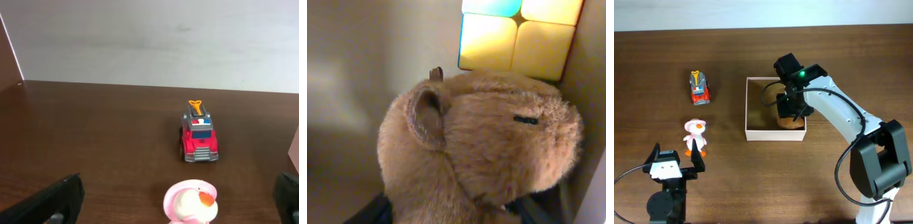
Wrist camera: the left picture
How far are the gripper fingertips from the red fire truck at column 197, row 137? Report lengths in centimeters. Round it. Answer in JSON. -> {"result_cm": 24}
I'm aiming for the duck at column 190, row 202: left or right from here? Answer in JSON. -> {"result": "right"}
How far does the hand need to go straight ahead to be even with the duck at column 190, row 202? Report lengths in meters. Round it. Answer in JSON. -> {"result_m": 0.09}
